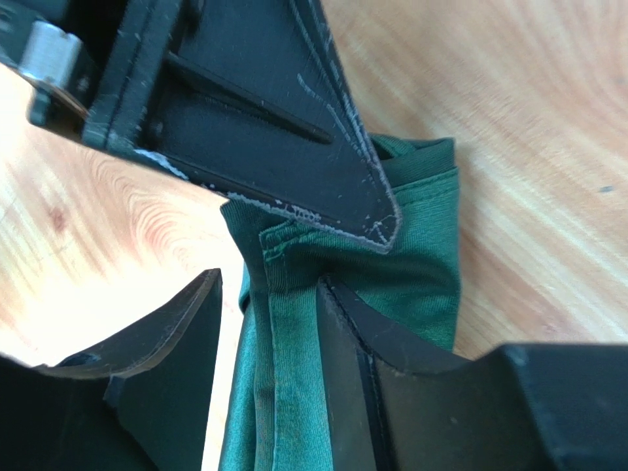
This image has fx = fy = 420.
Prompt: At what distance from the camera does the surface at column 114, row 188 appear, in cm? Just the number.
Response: 22.6

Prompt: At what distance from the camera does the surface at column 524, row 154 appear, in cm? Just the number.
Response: 15.6

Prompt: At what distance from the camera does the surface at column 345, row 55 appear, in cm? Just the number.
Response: 17.8

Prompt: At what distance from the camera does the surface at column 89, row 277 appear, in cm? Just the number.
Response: 23.6

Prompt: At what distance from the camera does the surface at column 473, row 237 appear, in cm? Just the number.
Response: 16.3

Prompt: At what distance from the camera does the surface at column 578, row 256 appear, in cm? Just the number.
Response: 15.1

